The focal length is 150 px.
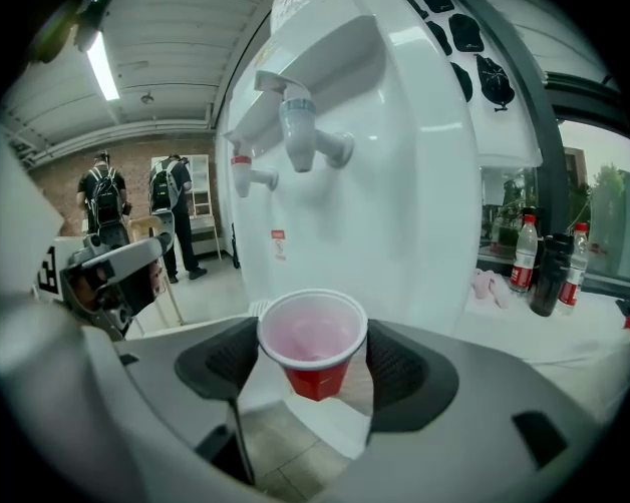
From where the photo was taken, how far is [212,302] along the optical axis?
1.123 m

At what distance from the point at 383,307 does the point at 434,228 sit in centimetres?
7.1

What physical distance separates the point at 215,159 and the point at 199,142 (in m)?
0.494

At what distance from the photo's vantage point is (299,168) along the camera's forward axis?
0.090m

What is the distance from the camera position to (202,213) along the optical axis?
2.295m

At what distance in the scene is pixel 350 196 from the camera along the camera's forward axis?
117mm

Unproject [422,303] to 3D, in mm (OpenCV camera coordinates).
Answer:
(72, 35, 86)

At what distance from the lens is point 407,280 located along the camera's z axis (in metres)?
0.094

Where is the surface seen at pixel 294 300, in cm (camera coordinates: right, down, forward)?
(-1.4, 3.2, 9.7)

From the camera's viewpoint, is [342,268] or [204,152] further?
[204,152]

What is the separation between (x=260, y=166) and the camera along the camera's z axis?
204mm

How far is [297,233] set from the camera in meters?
0.174

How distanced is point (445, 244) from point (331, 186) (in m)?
0.099

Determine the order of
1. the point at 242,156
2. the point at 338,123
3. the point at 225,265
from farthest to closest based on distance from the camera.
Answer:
the point at 225,265, the point at 242,156, the point at 338,123

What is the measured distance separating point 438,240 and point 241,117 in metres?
0.257

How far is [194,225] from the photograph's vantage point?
2042mm

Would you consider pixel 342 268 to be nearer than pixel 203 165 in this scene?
Yes

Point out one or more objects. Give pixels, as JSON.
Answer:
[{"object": "red cup", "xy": [314, 343]}, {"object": "white water dispenser", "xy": [397, 166]}]
